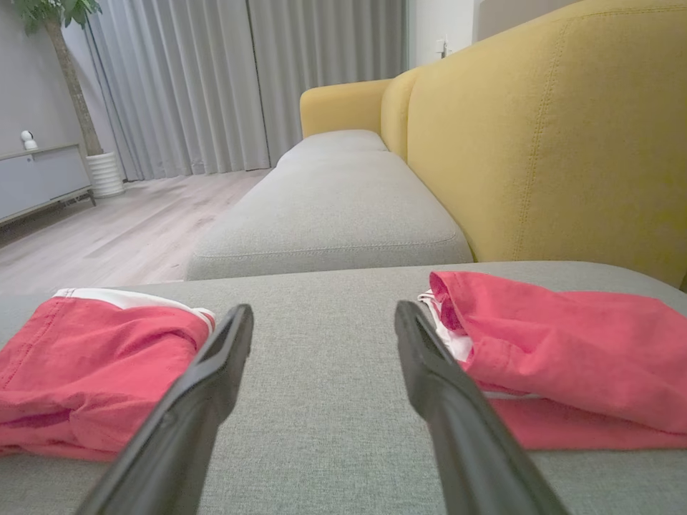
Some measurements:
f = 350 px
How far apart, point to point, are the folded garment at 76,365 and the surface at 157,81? Around 4.116 metres
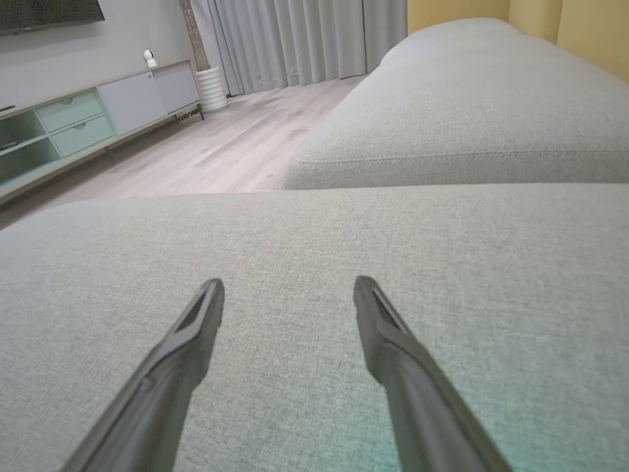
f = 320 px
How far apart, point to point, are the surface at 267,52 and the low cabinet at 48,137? Around 2.630 metres
